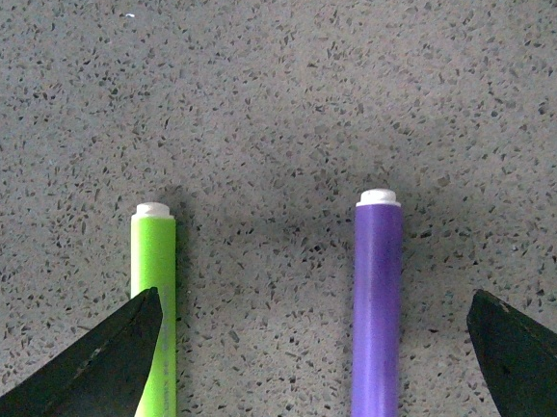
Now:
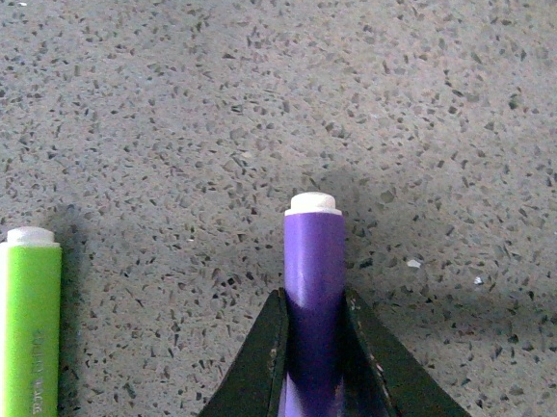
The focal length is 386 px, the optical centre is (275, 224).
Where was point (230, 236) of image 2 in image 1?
[316, 212]
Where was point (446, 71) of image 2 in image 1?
[489, 83]
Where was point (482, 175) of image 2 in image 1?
[517, 166]
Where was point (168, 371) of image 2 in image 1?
[265, 320]
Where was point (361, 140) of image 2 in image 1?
[422, 136]
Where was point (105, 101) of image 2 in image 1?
[207, 99]
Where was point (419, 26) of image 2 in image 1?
[467, 46]
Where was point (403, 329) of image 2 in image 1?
[455, 286]
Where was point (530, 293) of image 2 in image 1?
[554, 257]
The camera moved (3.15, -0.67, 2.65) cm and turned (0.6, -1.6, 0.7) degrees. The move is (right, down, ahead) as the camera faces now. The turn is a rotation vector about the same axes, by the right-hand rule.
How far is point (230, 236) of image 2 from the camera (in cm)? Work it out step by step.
Same point in image 1: (316, 212)
Lens distortion: small
With the camera's turn undone = (316, 212) rotated by (-0.6, 1.6, -0.7) degrees = (327, 215)
Disparity in x = 327 - 230 = 97 px
Pixels from centre = 327 - 275 = 52 px
Depth = (focal length * move right - pixels from centre * move ahead) / disparity = (386 * 3.15 - 52 * 2.65) / 97 = (1215.9 - 137.8) / 97 = 1078.1 / 97 = 11.1 cm
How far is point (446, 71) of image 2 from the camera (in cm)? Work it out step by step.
Same point in image 1: (489, 83)
Lens distortion: small
With the camera's turn undone = (489, 83) rotated by (-0.6, 1.6, -0.7) degrees = (501, 83)
Disparity in x = 501 - 446 = 55 px
Pixels from centre = 501 - 275 = 226 px
Depth = (focal length * move right - pixels from centre * move ahead) / disparity = (386 * 3.15 - 226 * 2.65) / 55 = (1215.9 - 598.9) / 55 = 617 / 55 = 11.2 cm
